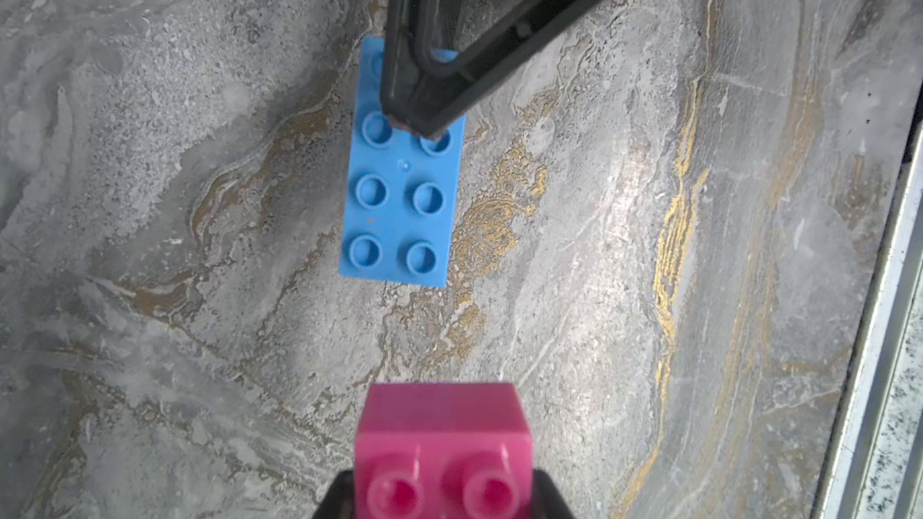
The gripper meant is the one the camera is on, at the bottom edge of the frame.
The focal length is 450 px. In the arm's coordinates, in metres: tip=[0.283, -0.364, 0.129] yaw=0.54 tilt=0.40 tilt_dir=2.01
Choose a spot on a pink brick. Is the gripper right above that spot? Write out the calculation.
Pink brick: at (443, 476)
Where the gripper would land: (447, 498)
Gap right in the image ≈ -0.001 m
Gap up in the image ≈ 0.014 m
Image right, in the arm's axes = (cos(yaw), sin(yaw)) = (cos(0.54), sin(0.54)) = (0.858, 0.514)
Image up, in the arm's axes = (-sin(yaw), cos(yaw)) = (-0.514, 0.858)
Move = gap right × image right + gap up × image up = -0.001 × (0.858, 0.514) + 0.014 × (-0.514, 0.858) = (-0.008, 0.011) m
New position = tip + move = (0.283, -0.364) + (-0.008, 0.011) = (0.275, -0.353) m
Distance to move = √((-0.008)² + 0.011²) = 0.014 m
Lined up (within 0.02 m)? 0.014 < 0.02, so yes
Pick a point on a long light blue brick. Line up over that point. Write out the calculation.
Long light blue brick: at (402, 202)
Where the gripper would land: (447, 498)
Gap right in the image ≈ -0.011 m
Gap up in the image ≈ 0.060 m
Image right, in the arm's axes = (cos(yaw), sin(yaw)) = (cos(0.54), sin(0.54)) = (0.858, 0.514)
Image up, in the arm's axes = (-sin(yaw), cos(yaw)) = (-0.514, 0.858)
Move = gap right × image right + gap up × image up = -0.011 × (0.858, 0.514) + 0.060 × (-0.514, 0.858) = (-0.040, 0.046) m
New position = tip + move = (0.283, -0.364) + (-0.040, 0.046) = (0.243, -0.318) m
Distance to move = √((-0.040)² + 0.046²) = 0.061 m
Lined up before the move (within 0.02 m)? 0.061 ≥ 0.02, so no
